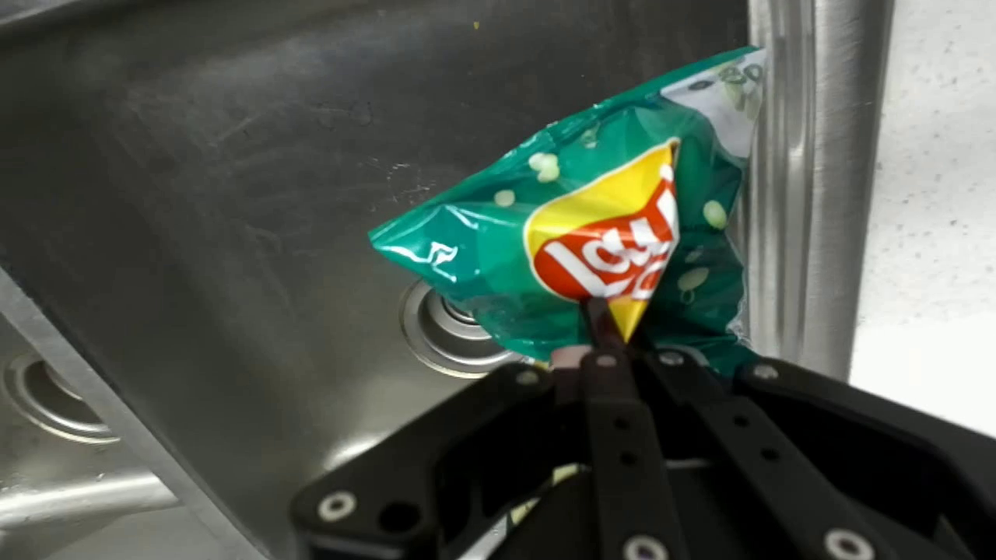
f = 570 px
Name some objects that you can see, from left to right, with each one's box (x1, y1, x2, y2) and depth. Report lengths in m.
- stainless steel sink: [0, 0, 871, 559]; 0.387 m
- stainless steel sink: [0, 320, 223, 560]; 0.557 m
- metal sink drain: [2, 354, 118, 443]; 0.501 m
- metal sink drain: [401, 281, 527, 379]; 0.499 m

